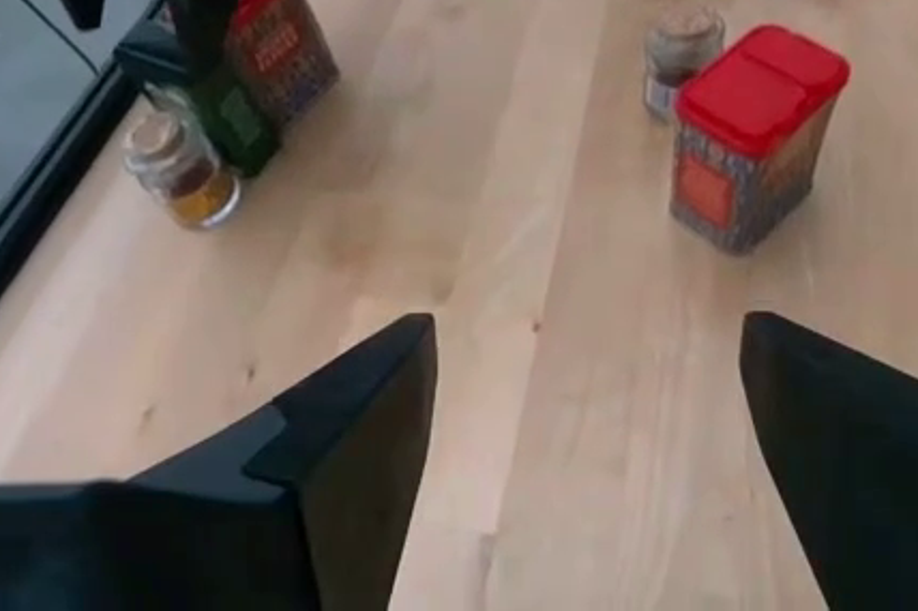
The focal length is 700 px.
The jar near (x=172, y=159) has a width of 3.8 cm.
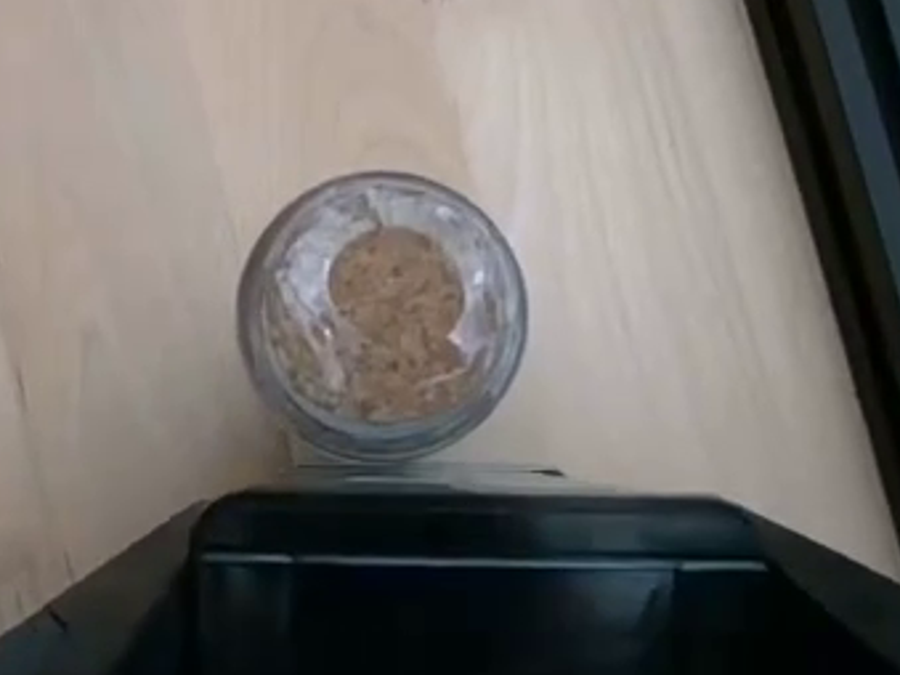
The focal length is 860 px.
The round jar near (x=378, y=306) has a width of 3.7 cm.
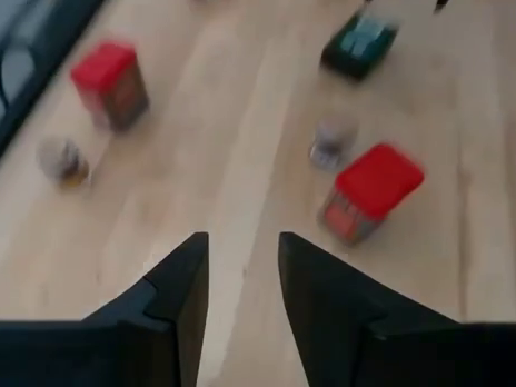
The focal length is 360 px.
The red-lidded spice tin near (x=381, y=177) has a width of 4.6 cm.
